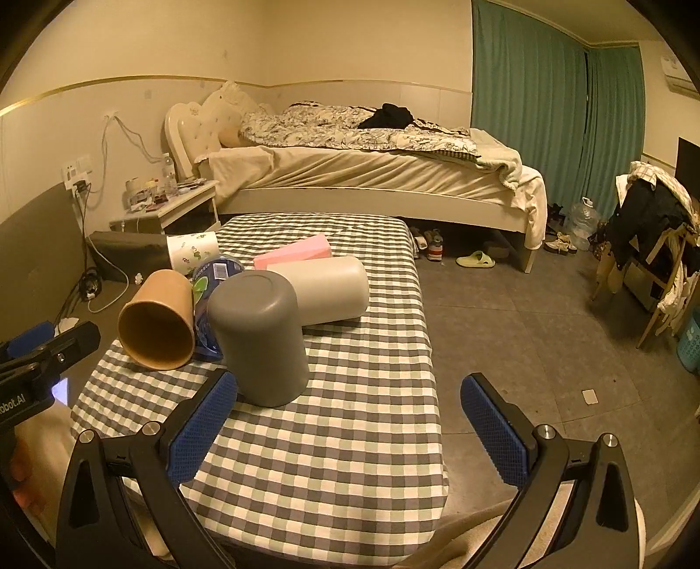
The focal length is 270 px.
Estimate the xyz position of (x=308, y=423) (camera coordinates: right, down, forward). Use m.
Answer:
(-0.034, 0.107, 0.203)

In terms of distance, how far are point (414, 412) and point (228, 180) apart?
1.45 m

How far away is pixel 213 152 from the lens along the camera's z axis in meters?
1.25

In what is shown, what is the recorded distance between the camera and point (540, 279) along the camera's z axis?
1.33 m

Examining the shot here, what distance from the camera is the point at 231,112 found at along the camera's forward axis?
149.9 centimetres

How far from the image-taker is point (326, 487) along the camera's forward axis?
158 mm

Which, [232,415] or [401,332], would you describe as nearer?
[232,415]

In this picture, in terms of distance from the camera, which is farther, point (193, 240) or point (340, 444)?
point (193, 240)

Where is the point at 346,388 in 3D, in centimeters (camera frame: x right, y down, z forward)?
(-0.3, 8.5, 23.3)

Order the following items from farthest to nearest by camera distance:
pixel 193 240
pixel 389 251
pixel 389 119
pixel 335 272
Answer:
pixel 389 119
pixel 389 251
pixel 193 240
pixel 335 272

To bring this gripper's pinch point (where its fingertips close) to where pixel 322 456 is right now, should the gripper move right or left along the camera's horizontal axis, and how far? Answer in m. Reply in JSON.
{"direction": "left", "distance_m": 0.022}

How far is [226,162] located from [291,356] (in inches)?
55.94

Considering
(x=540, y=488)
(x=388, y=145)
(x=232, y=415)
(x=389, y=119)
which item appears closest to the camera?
(x=540, y=488)

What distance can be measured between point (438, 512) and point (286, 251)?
1.009ft

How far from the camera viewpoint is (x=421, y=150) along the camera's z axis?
110.3 cm

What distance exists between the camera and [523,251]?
4.492ft

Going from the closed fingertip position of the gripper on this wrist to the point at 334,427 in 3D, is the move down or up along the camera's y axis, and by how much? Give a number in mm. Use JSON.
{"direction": "down", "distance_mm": 72}

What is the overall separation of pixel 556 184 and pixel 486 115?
3.820 ft

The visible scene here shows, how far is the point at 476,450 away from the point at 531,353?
0.50m

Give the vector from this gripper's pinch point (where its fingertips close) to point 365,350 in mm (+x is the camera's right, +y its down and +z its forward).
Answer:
(15, 21, 141)

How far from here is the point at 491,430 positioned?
75 mm

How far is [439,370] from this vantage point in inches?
33.62

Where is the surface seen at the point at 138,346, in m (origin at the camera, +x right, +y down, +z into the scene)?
(-0.232, 0.057, 0.225)

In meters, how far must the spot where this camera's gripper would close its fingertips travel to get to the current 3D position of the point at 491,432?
0.07

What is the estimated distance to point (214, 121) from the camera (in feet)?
4.37

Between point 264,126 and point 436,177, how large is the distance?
1061 millimetres

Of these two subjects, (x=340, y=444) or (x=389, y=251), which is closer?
(x=340, y=444)
